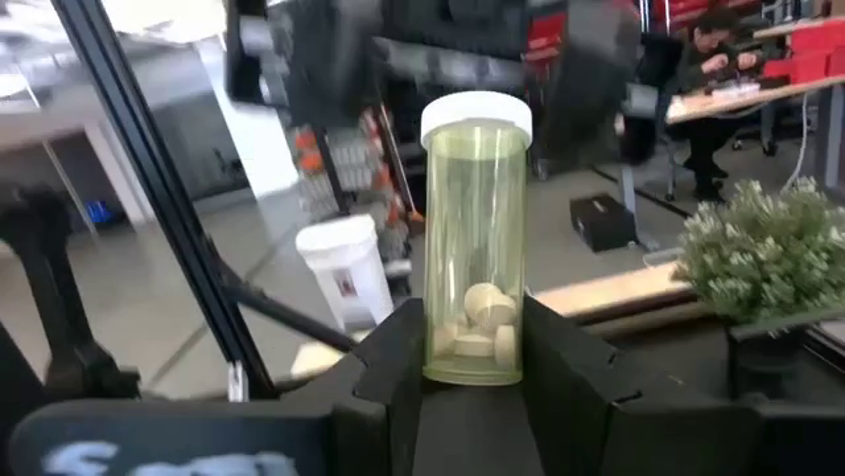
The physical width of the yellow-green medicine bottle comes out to 2.4 centimetres.
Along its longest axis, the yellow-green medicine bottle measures 6.8 centimetres.
